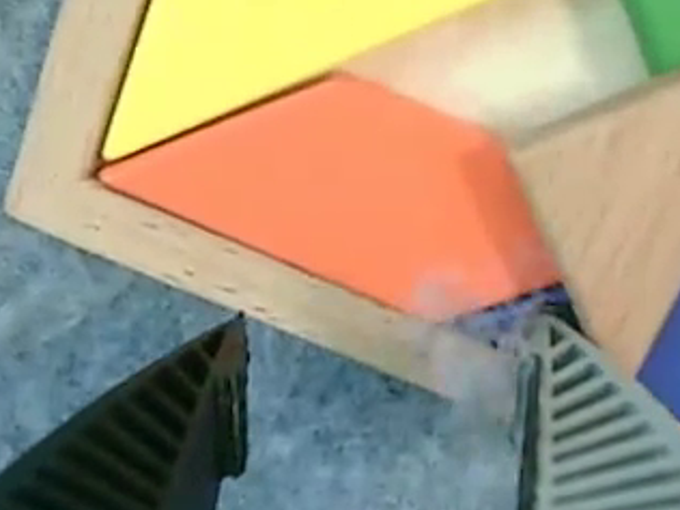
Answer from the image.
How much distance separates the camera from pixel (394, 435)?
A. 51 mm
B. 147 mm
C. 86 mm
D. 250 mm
B. 147 mm
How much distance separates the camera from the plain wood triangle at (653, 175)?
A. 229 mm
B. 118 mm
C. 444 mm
B. 118 mm
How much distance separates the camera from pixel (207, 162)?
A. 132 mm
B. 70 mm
A. 132 mm
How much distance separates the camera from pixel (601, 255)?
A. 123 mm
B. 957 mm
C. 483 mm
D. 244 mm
A. 123 mm
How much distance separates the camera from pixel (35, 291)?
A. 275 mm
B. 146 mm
B. 146 mm
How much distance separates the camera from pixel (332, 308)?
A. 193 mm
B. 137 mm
B. 137 mm
